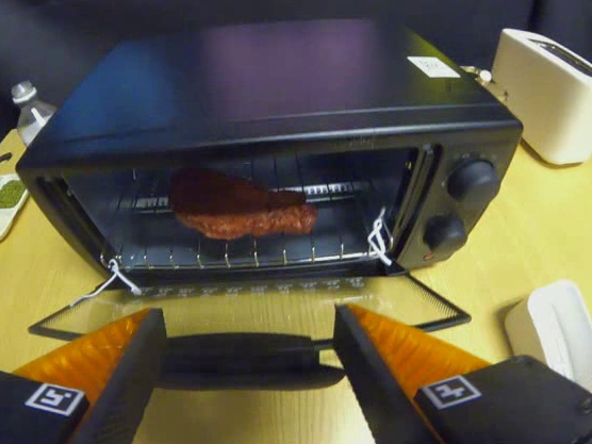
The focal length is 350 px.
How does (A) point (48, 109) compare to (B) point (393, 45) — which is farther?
(A) point (48, 109)

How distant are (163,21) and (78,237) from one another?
53.8cm

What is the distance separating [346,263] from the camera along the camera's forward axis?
0.971 ft

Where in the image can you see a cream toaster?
(554, 94)

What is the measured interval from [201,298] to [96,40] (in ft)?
1.973

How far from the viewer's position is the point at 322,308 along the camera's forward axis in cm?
29.9

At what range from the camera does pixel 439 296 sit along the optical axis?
0.302m

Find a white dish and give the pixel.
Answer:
(554,330)

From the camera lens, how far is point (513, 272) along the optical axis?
1.032ft

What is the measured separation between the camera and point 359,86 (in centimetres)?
20.5

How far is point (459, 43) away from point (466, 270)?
68.8 centimetres

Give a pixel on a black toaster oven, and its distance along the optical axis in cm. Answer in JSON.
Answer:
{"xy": [288, 96], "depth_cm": 19.7}

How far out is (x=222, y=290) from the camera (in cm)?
31.2

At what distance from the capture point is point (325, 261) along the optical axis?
0.981 feet

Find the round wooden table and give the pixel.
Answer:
[575, 234]

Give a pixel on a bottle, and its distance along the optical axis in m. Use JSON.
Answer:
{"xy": [32, 112], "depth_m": 0.280}

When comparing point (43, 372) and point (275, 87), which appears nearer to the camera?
point (43, 372)

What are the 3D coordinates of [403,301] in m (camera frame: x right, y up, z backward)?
(0.099, -0.085, -0.302)

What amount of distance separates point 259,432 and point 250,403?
0.031 meters

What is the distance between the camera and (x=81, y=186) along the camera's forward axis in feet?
0.720

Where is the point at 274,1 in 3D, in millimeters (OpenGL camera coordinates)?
(-26, 472, -532)
